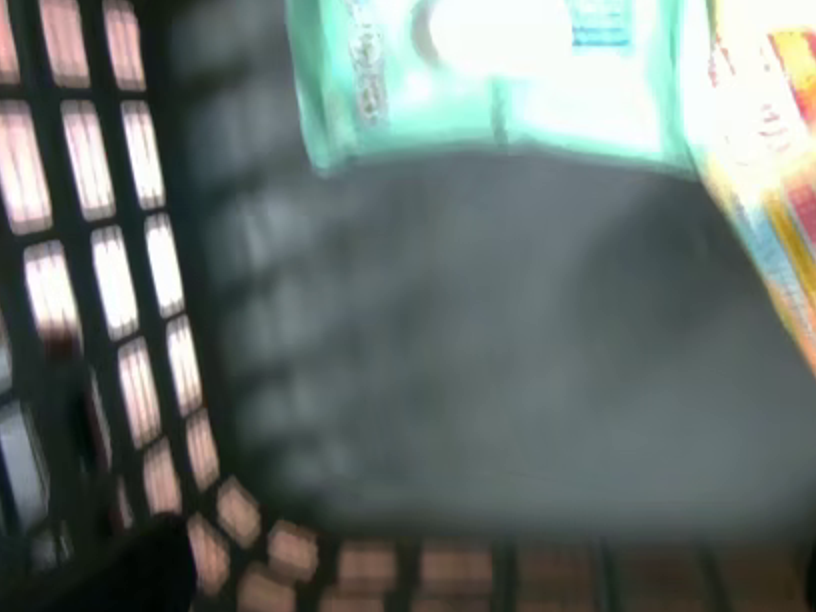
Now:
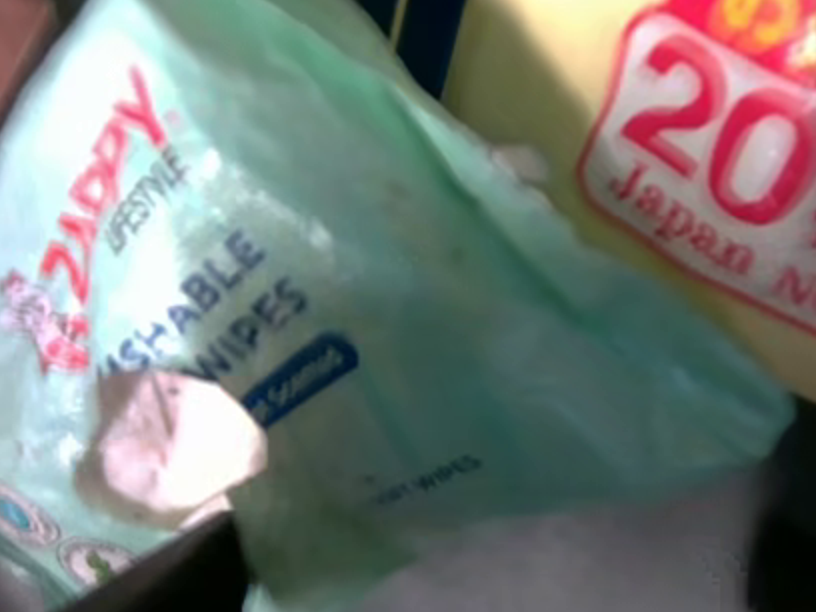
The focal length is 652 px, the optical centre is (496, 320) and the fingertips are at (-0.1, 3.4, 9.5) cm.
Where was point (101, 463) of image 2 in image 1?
[427, 24]
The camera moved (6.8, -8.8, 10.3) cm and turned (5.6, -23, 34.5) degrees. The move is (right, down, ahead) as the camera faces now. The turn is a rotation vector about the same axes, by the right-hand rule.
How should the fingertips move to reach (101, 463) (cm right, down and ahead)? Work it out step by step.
Same point in image 1: (427, 24)
Lens distortion: small
Corrected for the turn = (427, 24) rotated by (-5.6, 23, -34.5) degrees = (542, 109)
Shift in x = 542 - 101 = 441 px
Pixels from centre = 542 - 496 = 46 px
Depth = (focal length × move right - pixels from centre × move ahead) / shift = (652 × 6.8 - 46 × 10.3) / 441 = (4433.6 - 473.8) / 441 = 3959.8 / 441 = 9.0 cm
Right of the camera = (x - centre x) × depth / focal length = (101 - 496) × 9.0 / 652 = -5.5 cm
Down from the camera = (y - centre y) × depth / focal length = (463 - 320) × 9.0 / 652 = 2.0 cm
From the fingertips = (right, down, depth) - fingertips = (-5.5, 2.0, 9.0) - (-0.1, 3.4, 9.5) = (-5.4, -1.4, -0.5) cm
Between the fingers? no
